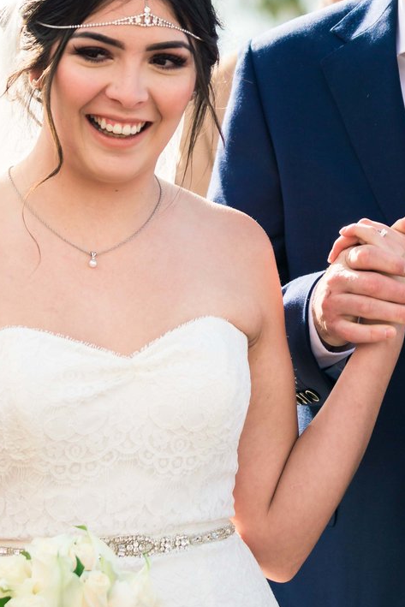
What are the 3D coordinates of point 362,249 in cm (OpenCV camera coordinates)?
(33, -11, 299)

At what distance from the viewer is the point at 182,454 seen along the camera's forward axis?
300 cm

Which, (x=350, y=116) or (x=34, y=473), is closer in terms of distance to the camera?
(x=34, y=473)

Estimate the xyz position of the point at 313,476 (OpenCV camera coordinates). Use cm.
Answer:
(24, 38, 321)

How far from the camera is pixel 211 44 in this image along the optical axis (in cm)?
315

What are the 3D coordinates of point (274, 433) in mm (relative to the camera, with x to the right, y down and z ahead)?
(162, 292, 3288)

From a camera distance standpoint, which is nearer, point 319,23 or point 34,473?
point 34,473

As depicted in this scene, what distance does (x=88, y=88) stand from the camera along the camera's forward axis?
294cm

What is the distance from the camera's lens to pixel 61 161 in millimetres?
3055

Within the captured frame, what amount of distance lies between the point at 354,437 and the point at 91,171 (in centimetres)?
81

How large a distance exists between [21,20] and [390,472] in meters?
1.33

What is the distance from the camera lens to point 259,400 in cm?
328

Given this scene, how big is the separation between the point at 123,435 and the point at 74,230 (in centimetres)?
46

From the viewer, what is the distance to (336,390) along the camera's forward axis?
10.5 feet

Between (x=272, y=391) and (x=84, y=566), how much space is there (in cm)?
96

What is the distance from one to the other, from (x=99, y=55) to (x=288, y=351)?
815 mm

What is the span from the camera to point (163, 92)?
3.01m

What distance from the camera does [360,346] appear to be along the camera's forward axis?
3.18 metres

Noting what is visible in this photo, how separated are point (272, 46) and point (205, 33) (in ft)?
1.92

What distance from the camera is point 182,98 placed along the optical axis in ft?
9.99
